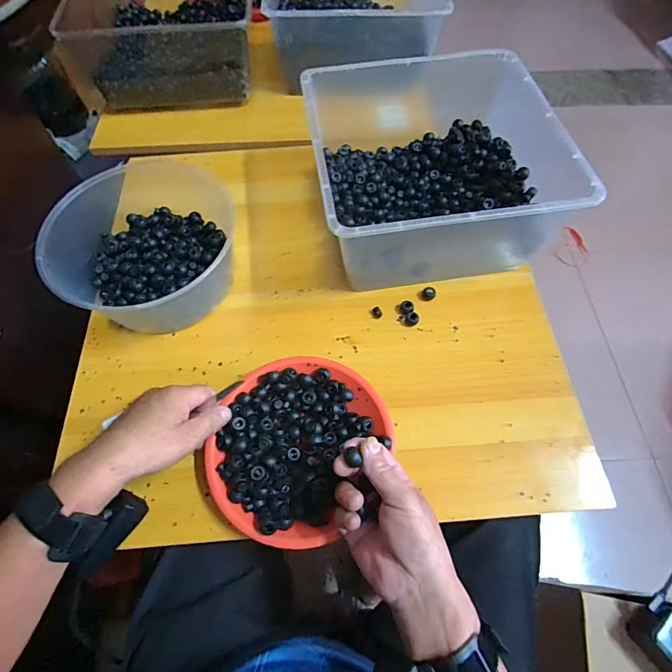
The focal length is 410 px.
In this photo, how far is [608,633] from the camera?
513 mm

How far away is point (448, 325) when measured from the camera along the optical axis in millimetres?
523

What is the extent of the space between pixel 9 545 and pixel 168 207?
1.425 feet

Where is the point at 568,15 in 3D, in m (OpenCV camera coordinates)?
(0.927, -1.279, 1.620)

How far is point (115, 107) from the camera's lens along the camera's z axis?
69.8 centimetres

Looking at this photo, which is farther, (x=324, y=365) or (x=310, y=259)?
(x=310, y=259)

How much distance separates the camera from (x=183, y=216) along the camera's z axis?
0.57 m

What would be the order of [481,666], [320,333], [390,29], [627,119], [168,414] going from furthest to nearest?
[627,119] → [390,29] → [320,333] → [168,414] → [481,666]

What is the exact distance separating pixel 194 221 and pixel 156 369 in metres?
0.21

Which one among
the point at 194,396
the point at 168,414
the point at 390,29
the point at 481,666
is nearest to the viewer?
the point at 481,666

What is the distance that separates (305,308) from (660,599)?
564 millimetres

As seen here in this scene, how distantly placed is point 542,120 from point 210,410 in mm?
519

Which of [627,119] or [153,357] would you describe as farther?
[627,119]

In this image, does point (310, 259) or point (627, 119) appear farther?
point (627, 119)

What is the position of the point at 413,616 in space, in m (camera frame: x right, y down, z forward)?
(0.059, 0.212, 0.308)

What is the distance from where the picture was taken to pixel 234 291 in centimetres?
54.9

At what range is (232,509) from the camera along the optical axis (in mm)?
408

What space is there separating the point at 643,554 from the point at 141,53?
54.15 inches

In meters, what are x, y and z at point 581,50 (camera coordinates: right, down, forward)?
(1.000, -1.159, 1.653)

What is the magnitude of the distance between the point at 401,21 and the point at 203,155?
37.6cm

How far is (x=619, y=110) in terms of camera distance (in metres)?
1.37

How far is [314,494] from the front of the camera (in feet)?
1.36

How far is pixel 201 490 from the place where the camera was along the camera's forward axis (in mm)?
437
